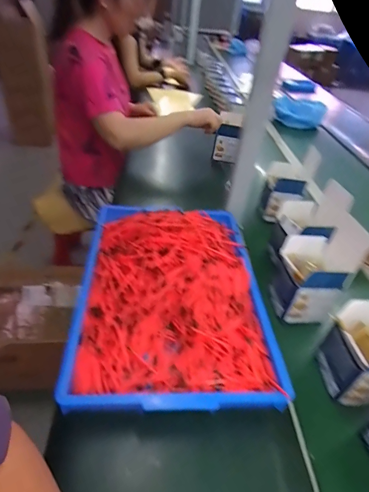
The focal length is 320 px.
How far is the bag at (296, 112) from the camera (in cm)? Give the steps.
Edges: (273, 103), (325, 113)
Real span ≈ 25.2 cm
Apparent span = √((325 − 273)² + (113 − 103)²) = 53 px
Depth = focal length × real span ÷ apparent span = 320 × 25.2 ÷ 53 = 152.2 cm
